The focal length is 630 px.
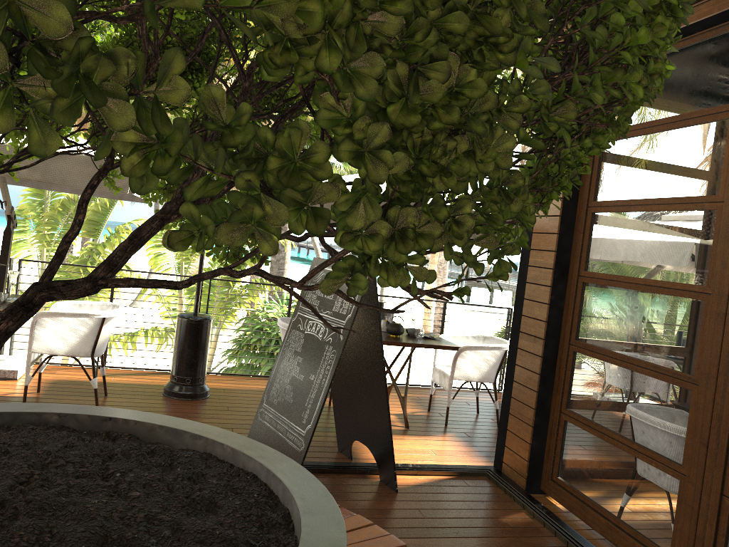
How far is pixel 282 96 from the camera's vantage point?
148cm

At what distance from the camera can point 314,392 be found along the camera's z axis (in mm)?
3757

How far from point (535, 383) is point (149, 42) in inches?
138

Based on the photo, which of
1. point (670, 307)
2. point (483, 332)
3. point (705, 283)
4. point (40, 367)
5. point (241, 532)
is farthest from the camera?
point (483, 332)

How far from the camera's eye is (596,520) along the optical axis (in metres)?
3.67

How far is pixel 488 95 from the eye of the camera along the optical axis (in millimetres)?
531

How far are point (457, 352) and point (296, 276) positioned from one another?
55.7 m

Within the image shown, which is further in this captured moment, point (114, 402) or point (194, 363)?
point (194, 363)

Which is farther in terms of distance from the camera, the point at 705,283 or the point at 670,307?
the point at 670,307

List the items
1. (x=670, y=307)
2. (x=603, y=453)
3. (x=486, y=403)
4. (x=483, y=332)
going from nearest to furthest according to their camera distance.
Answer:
(x=670, y=307)
(x=603, y=453)
(x=486, y=403)
(x=483, y=332)

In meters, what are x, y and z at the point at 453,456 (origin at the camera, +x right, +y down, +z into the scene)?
(0.67, 1.49, 4.80)

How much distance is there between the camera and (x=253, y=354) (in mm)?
11226

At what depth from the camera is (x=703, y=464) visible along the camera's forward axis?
9.79ft

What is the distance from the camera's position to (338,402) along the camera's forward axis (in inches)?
176

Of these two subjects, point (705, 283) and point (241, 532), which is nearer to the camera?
point (241, 532)

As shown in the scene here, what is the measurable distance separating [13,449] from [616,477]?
3.09m

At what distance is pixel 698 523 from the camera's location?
2979mm

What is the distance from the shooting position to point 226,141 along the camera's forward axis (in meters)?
0.42

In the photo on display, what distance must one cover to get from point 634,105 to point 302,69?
0.82 m

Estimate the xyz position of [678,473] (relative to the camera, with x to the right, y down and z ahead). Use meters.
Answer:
(1.56, 1.05, 3.14)

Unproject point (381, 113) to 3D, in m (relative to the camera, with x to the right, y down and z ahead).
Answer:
(0.01, -0.12, 0.50)

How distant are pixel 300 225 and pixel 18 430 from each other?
6.17 ft

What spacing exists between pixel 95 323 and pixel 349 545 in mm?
3379
